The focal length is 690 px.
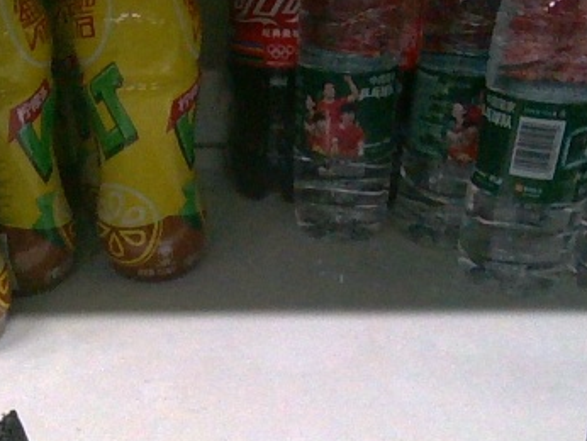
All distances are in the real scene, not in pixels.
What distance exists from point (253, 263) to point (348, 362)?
11.6cm

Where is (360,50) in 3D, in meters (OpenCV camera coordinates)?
(0.039, -0.099, 0.413)

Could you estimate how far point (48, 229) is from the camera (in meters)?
0.376

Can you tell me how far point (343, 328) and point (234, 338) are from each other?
60 millimetres

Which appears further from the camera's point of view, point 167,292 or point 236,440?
point 167,292

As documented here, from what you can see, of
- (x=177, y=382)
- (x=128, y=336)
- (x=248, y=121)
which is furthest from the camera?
(x=248, y=121)

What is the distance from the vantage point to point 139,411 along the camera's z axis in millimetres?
300

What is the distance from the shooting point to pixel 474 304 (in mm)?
400

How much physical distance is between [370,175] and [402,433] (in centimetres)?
19.7

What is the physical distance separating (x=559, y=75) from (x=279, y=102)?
0.187 metres

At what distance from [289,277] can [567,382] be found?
16.7 cm

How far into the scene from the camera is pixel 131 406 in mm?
304

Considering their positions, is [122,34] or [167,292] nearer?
[122,34]

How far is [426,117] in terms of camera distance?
439 mm

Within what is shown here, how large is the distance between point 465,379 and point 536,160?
0.403ft

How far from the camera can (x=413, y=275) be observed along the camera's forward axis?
43.0cm

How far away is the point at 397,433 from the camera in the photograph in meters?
0.296

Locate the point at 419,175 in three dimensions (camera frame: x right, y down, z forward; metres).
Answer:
(0.082, -0.028, 0.454)

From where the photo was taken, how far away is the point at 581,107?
0.360 metres

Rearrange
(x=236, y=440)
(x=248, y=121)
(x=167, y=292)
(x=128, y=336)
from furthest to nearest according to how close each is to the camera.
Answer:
(x=248, y=121) → (x=167, y=292) → (x=128, y=336) → (x=236, y=440)

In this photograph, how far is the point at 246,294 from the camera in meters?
0.399

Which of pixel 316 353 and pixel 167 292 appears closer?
pixel 316 353

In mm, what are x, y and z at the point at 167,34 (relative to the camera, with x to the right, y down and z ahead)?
(-63, -92, 344)
